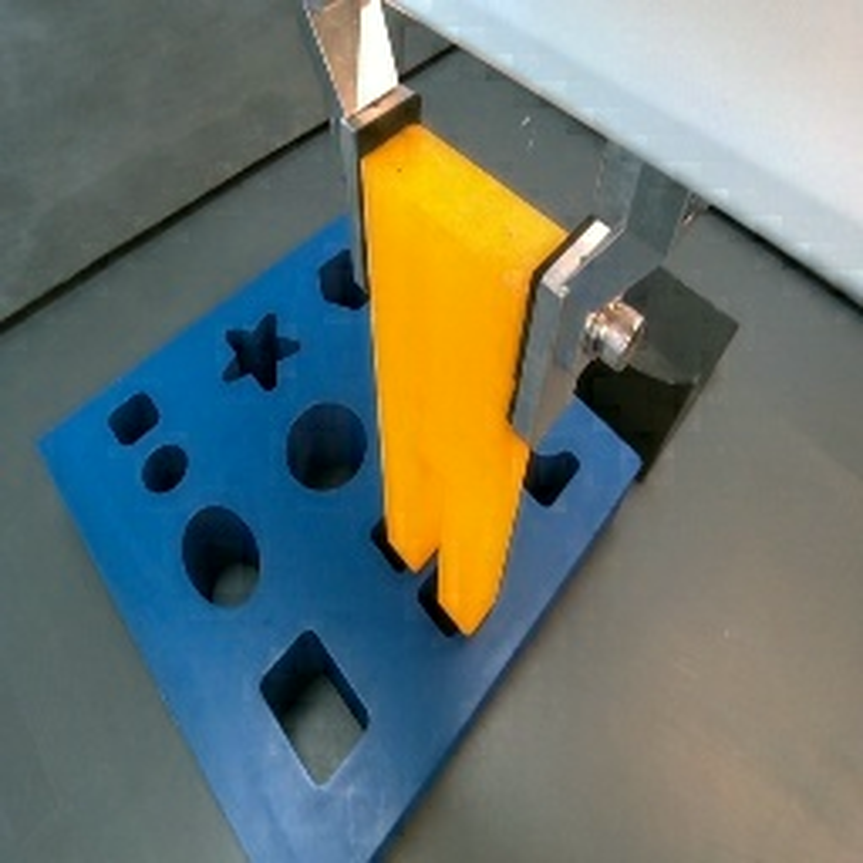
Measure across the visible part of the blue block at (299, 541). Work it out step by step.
Actual span ≈ 23.0 cm
Edges: (107, 392), (491, 690)
Span in the image = √((491 - 107)² + (690 - 392)²) = 486 px
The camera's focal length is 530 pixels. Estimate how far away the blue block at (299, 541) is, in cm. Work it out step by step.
Distance from the camera = focal length × actual span / span in the image = 530 × 23.0 / 486 = 25.1 cm
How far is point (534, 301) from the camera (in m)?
0.106
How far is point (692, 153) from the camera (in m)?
0.067
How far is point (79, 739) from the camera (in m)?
0.254
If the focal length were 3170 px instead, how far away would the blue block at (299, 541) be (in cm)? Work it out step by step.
Distance from the camera = focal length × actual span / span in the image = 3170 × 23.0 / 486 = 150.0 cm
